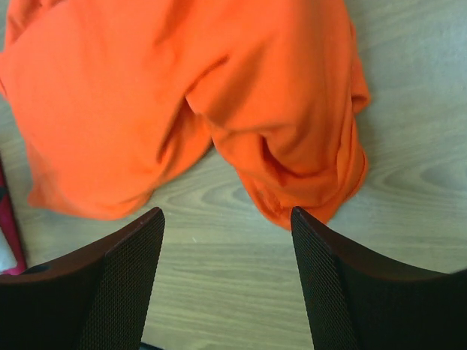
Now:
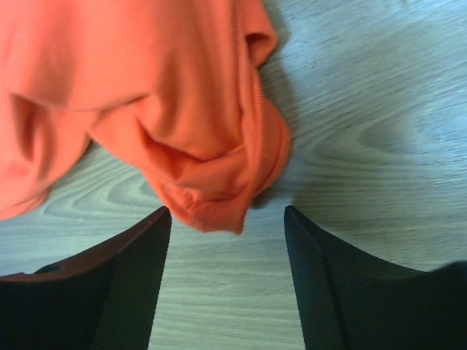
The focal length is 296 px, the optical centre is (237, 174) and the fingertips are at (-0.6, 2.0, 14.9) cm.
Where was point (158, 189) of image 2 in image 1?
[253, 194]
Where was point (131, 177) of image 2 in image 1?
[228, 184]
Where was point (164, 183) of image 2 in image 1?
[259, 190]
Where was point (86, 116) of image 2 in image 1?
[220, 133]
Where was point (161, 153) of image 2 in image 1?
[272, 167]
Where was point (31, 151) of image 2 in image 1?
[162, 155]
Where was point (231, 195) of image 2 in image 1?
[318, 205]
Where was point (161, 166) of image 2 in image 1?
[273, 176]
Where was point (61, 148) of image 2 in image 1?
[184, 155]
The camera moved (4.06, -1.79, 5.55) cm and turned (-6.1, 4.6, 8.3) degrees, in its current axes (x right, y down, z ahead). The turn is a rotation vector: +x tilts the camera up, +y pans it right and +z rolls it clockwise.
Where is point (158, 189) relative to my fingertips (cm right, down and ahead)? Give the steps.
Same point in image 1: (253, 194)
Lens distortion: small
Corrected for the turn = (253, 194) rotated by (6.1, -4.6, -8.3) degrees = (230, 162)
Parallax in x = 230 - 158 = 72 px
Pixels from centre = 230 - 237 = -7 px
Depth = (focal length * move right - pixels from centre * move ahead) / parallax = (296 * 4.06 - (-7) * 5.55) / 72 = (1201.76 - (-38.85)) / 72 = 1240.61 / 72 = 17.2 cm
Right of the camera = (x - centre x) * depth / focal length = (158 - 237) * 17.2 / 296 = -4.6 cm
Down from the camera = (y - centre y) * depth / focal length = (189 - 174) * 17.2 / 296 = 0.9 cm
Offset = (right, down, depth) - fingertips = (-4.6, 0.9, 17.2) - (-0.6, 2.0, 14.9) = (-4.0, -1.1, 2.3) cm
Would closing now pinch that exact spot? no
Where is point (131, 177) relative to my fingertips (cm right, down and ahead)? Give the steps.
Same point in image 1: (228, 184)
Lens distortion: small
Corrected for the turn = (228, 184) rotated by (6.1, -4.6, -8.3) degrees = (203, 155)
Parallax in x = 203 - 131 = 72 px
Pixels from centre = 203 - 237 = -34 px
Depth = (focal length * move right - pixels from centre * move ahead) / parallax = (296 * 4.06 - (-34) * 5.55) / 72 = (1201.76 - (-188.7)) / 72 = 1390.46 / 72 = 19.3 cm
Right of the camera = (x - centre x) * depth / focal length = (131 - 237) * 19.3 / 296 = -6.9 cm
Down from the camera = (y - centre y) * depth / focal length = (177 - 174) * 19.3 / 296 = 0.2 cm
Offset = (right, down, depth) - fingertips = (-6.9, 0.2, 19.3) - (-0.6, 2.0, 14.9) = (-6.3, -1.8, 4.4) cm
Would closing now pinch that exact spot? no
